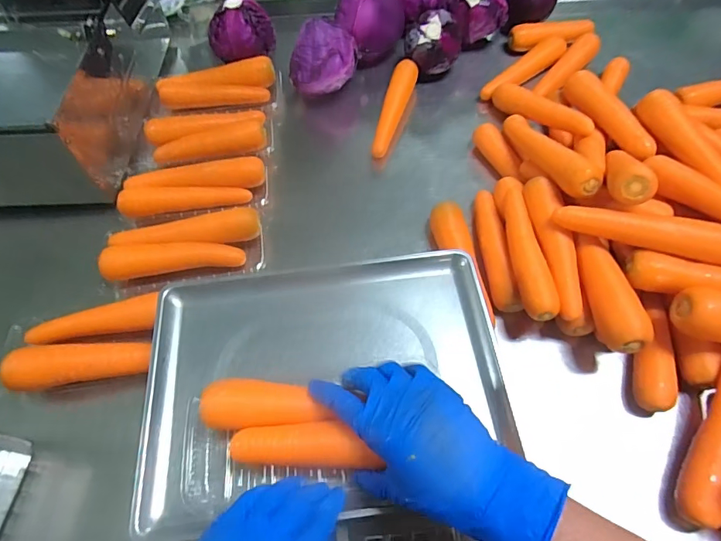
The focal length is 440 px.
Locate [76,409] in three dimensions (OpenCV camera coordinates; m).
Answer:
(-0.353, 0.172, 0.551)

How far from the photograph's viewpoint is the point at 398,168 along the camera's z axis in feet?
2.472

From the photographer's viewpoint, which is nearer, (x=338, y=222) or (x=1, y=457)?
(x=1, y=457)

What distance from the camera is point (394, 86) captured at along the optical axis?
813 millimetres

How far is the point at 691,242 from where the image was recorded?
500 millimetres

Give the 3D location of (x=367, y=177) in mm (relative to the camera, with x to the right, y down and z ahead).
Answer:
(12, -158, 751)

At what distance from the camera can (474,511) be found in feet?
0.946

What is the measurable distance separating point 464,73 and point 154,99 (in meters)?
0.642

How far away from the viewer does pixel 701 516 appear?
44.1 cm

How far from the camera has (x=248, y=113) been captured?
0.771 meters

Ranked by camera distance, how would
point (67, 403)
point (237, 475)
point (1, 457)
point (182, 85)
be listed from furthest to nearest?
point (182, 85), point (67, 403), point (1, 457), point (237, 475)

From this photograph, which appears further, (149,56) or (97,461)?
(149,56)

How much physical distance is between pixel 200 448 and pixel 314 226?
385mm

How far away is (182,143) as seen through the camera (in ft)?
2.416

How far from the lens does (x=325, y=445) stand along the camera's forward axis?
35.7 centimetres

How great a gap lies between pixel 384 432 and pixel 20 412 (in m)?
0.534

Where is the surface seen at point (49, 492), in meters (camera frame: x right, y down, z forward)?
(-0.369, 0.264, 0.527)

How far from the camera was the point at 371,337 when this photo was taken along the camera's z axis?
0.455 meters

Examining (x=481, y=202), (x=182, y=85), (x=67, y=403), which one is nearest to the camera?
(x=67, y=403)

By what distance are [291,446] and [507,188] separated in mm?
459

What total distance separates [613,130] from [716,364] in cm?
35.8

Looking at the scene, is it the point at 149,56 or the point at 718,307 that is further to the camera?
the point at 149,56

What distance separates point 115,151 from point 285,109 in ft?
1.035
